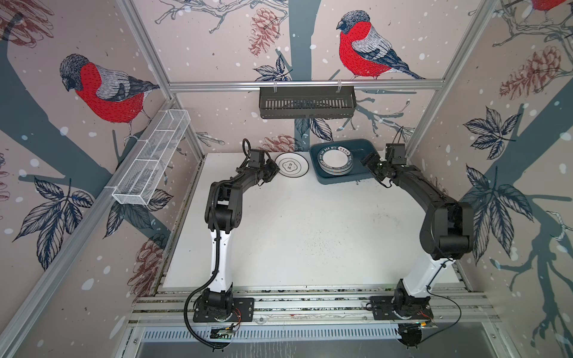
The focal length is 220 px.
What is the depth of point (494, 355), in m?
0.675
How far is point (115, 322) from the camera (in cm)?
68.4
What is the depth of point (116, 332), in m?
0.682
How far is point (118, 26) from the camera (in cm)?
72.3
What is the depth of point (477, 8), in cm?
75.3
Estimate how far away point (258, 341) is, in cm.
69.1
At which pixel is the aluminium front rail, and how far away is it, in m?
(274, 306), 0.756 m
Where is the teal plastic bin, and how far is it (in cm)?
(323, 177), 107.6 cm
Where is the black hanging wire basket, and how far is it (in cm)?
(293, 102), 107.5 cm
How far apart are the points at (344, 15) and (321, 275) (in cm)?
96.4
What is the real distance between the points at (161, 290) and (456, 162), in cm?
125.0
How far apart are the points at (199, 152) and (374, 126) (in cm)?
97.1
